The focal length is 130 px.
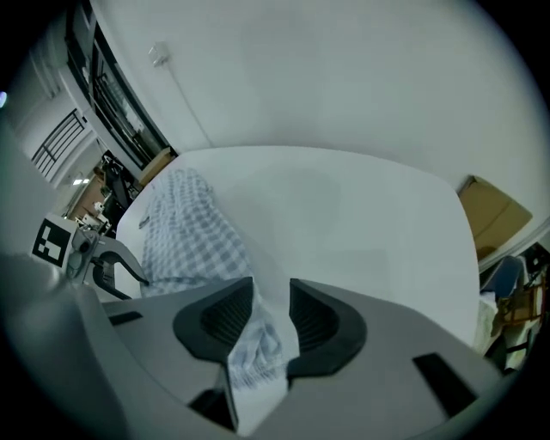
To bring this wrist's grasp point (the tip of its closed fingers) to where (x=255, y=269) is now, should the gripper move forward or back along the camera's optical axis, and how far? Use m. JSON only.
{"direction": "forward", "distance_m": 0.045}

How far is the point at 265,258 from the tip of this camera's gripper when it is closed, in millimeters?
51

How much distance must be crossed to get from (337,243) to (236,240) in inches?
5.34

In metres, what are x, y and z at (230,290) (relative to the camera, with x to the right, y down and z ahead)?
(-0.029, 0.052, 0.081)

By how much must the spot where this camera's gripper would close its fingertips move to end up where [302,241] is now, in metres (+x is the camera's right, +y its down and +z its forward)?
(0.045, -0.023, 0.052)

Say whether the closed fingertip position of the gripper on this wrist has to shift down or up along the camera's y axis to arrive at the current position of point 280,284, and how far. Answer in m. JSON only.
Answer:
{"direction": "down", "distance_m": 0.022}

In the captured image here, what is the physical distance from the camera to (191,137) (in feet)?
1.842

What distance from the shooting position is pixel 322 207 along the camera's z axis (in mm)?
179

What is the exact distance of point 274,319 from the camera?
0.112 metres

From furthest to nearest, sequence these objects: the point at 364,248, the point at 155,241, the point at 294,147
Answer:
the point at 294,147
the point at 155,241
the point at 364,248

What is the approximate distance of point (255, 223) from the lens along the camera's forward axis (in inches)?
7.66

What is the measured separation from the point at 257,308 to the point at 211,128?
648 millimetres

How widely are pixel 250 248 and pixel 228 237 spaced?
4.3 centimetres

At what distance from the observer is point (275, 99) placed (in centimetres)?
29.1

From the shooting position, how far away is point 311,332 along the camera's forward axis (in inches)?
2.81

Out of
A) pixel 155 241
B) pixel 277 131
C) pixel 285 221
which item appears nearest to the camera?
pixel 285 221

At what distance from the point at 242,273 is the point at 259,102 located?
1.457 ft

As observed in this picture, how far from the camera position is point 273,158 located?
296 millimetres

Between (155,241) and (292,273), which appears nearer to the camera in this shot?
(292,273)

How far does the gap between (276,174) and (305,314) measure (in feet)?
0.770

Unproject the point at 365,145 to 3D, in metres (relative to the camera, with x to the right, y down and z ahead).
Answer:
(0.260, -0.198, 0.289)

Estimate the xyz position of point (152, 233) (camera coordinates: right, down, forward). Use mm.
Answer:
(-271, 38, 230)

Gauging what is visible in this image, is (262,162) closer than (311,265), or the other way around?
(311,265)

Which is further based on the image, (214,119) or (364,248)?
(214,119)

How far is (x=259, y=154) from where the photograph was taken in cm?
33.1

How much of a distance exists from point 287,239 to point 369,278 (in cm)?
10.6

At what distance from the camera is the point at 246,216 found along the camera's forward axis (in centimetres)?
21.0
